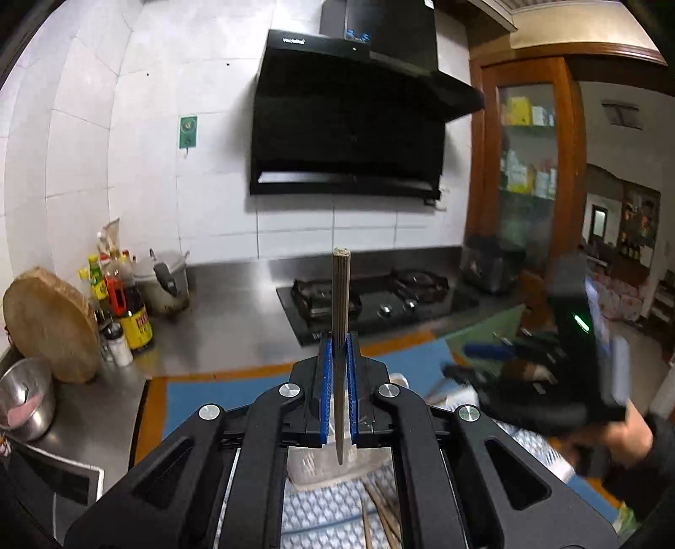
How far away does the spot at (439, 166) sit from the point where this was shot?
44.6 inches
Looking at this photo, what's the depth of the spot at (334, 142)?
36.2 inches
Depth of the spot at (208, 256) from the viewer?
37.6 inches
